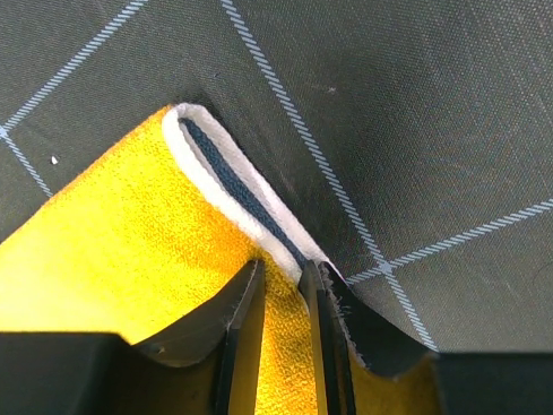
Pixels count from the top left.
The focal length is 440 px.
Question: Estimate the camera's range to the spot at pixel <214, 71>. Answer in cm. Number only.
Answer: 13.5

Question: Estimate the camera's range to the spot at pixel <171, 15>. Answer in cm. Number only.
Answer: 13.2

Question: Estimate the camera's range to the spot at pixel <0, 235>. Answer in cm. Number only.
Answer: 19.6

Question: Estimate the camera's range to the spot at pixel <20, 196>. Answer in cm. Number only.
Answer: 18.2

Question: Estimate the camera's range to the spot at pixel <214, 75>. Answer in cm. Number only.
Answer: 13.5

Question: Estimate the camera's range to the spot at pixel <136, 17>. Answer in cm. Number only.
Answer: 13.6

